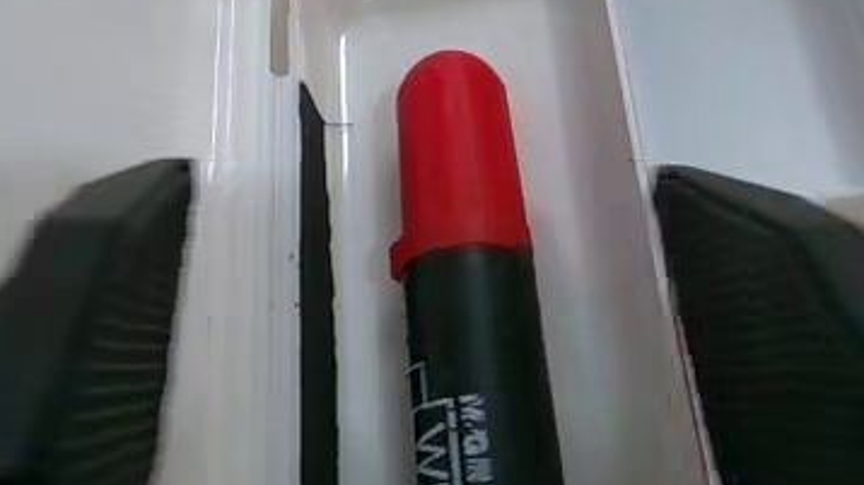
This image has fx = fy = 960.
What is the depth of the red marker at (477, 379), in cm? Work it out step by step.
Real size ≈ 1.8 cm
Edge pixels: (411, 385), (546, 373)
Size in the image = √((546 - 411)² + (385 - 373)²) = 136 px
Distance = focal length × real size / size in the image = 960 × 1.8 / 136 = 12.7 cm
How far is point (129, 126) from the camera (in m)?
0.126
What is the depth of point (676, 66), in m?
0.149
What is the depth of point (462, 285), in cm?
12.8
